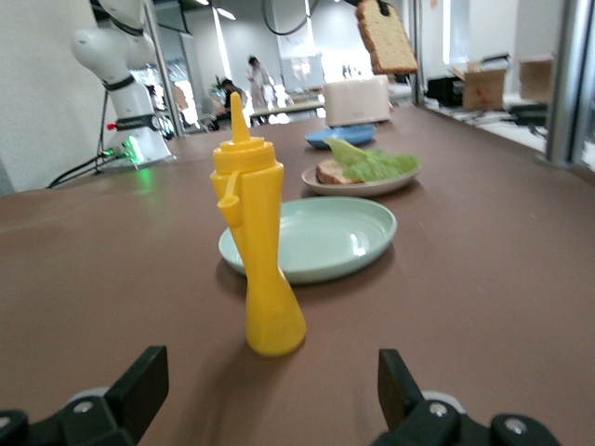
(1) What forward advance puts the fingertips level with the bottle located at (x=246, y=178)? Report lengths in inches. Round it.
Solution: About 2in
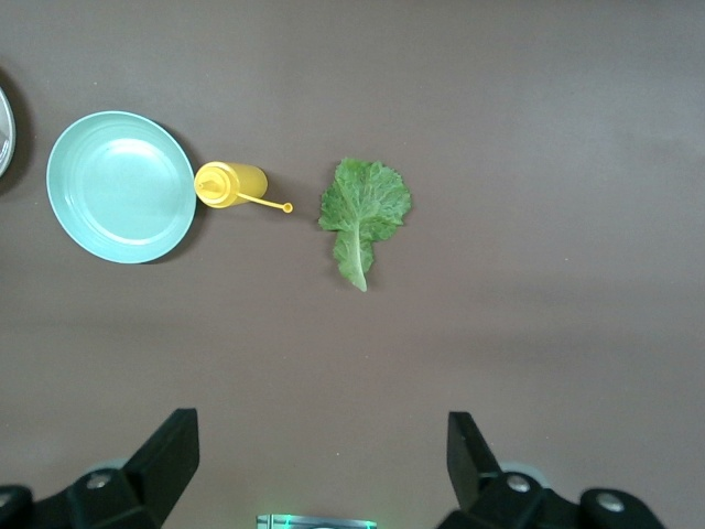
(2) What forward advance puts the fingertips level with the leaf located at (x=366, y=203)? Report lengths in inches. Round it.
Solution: About 16in
